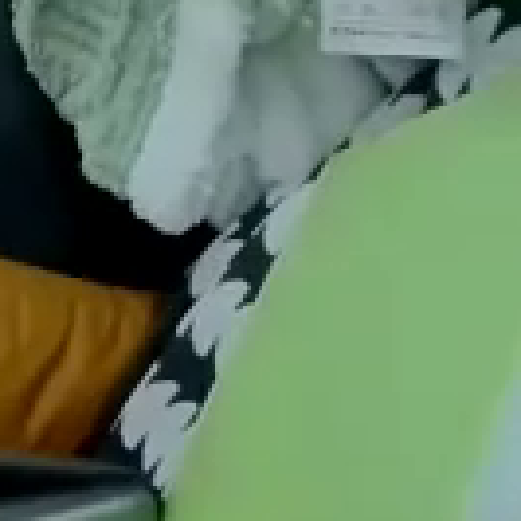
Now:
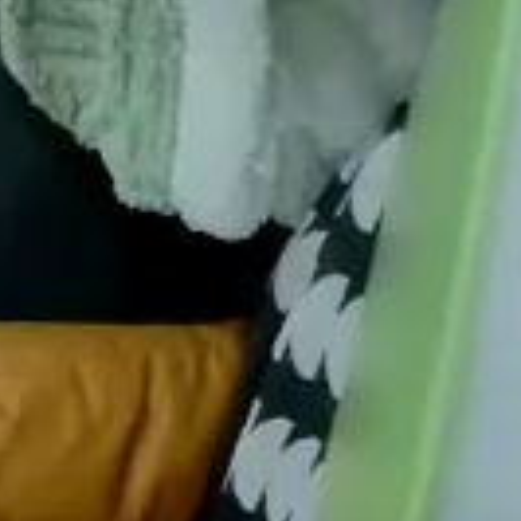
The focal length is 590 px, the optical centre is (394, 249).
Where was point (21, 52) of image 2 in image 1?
[31, 29]
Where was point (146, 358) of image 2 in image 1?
[72, 305]
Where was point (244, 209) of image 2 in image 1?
[184, 213]
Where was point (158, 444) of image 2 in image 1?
[68, 376]
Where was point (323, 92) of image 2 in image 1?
[267, 130]
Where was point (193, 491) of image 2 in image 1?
[88, 421]
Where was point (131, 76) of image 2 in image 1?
[119, 83]
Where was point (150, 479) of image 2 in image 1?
[56, 403]
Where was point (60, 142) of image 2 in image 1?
[42, 107]
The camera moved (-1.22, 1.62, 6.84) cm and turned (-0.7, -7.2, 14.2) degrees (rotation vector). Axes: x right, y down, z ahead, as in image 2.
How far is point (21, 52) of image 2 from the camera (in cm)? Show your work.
Match in image 1: (31, 29)
Lens distortion: too large to triangulate
Depth ≈ 25.1 cm
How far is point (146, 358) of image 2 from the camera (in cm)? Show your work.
Match in image 1: (72, 305)
Lens distortion: too large to triangulate
Depth ≈ 28.5 cm
